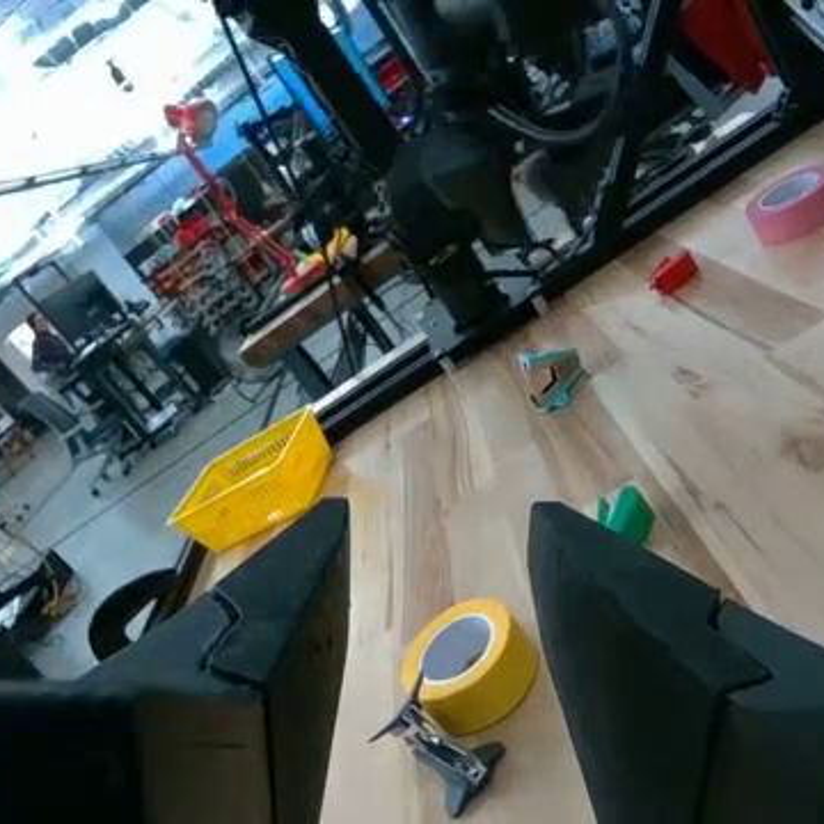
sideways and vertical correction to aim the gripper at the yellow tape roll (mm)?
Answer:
31 right / 166 down
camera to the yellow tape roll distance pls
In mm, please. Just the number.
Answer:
349
